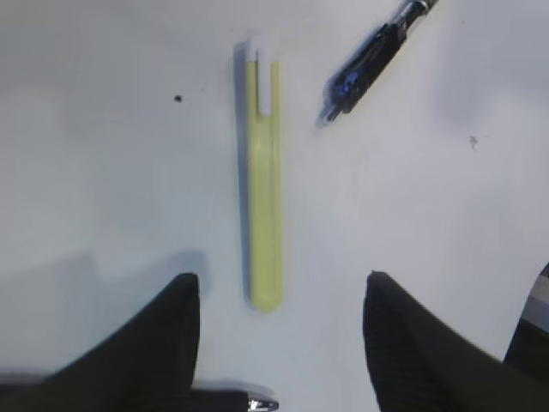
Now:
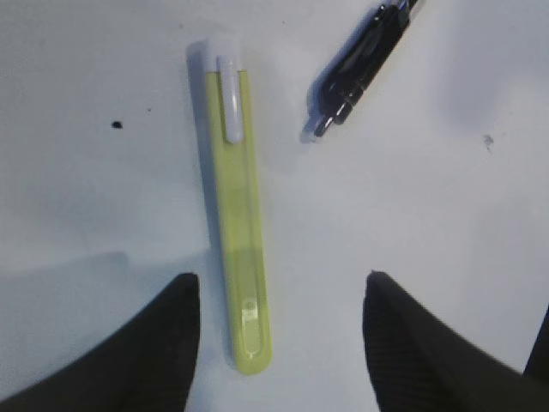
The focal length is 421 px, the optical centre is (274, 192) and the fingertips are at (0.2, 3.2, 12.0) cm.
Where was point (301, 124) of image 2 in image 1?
[317, 111]
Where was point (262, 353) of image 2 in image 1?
[275, 295]
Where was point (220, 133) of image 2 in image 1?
[254, 108]
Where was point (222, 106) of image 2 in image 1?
[257, 87]
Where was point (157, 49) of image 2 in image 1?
[212, 44]
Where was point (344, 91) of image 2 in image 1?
[353, 86]
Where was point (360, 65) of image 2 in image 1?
[366, 68]
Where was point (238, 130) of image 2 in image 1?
[268, 107]
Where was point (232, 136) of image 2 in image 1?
[263, 109]
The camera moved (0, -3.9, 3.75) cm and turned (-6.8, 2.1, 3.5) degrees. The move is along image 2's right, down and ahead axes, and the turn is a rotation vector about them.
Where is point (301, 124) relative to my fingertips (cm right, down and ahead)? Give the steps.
Match in image 1: (317, 111)
Lens distortion: small
With the camera's turn undone = (317, 111) rotated by (6.8, -2.1, -3.5) degrees = (296, 56)
Disparity in y = 56 - 124 = -68 px
Pixels from centre = 56 - 192 = -136 px
Depth = (focal length * move down - pixels from centre * move ahead) / disparity = (421 * (-3.9) - (-136) * 3.75) / (-68) = (-1641.9 - (-510)) / (-68) = -1131.9 / (-68) = 16.6 cm
Right of the camera = (x - centre x) * depth / focal length = (301 - 274) * 16.6 / 421 = 1.1 cm
Down from the camera = (y - centre y) * depth / focal length = (124 - 192) * 16.6 / 421 = -2.7 cm
Offset = (right, down, depth) - fingertips = (1.1, -2.7, 16.6) - (0.2, 3.2, 12.0) = (0.9, -5.9, 4.6) cm
Between the fingers? no
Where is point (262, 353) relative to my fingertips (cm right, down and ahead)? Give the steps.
Match in image 1: (275, 295)
Lens distortion: small
With the camera's turn undone = (275, 295) rotated by (6.8, -2.1, -3.5) degrees = (264, 244)
Disparity in y = 244 - 353 = -109 px
Pixels from centre = 244 - 192 = 52 px
Depth = (focal length * move down - pixels from centre * move ahead) / disparity = (421 * (-3.9) - 52 * 3.75) / (-109) = (-1641.9 - 195) / (-109) = -1836.9 / (-109) = 16.9 cm
Right of the camera = (x - centre x) * depth / focal length = (262 - 274) * 16.9 / 421 = -0.5 cm
Down from the camera = (y - centre y) * depth / focal length = (353 - 192) * 16.9 / 421 = 6.5 cm
Offset = (right, down, depth) - fingertips = (-0.5, 6.5, 16.9) - (0.2, 3.2, 12.0) = (-0.7, 3.3, 4.9) cm
Between the fingers? no
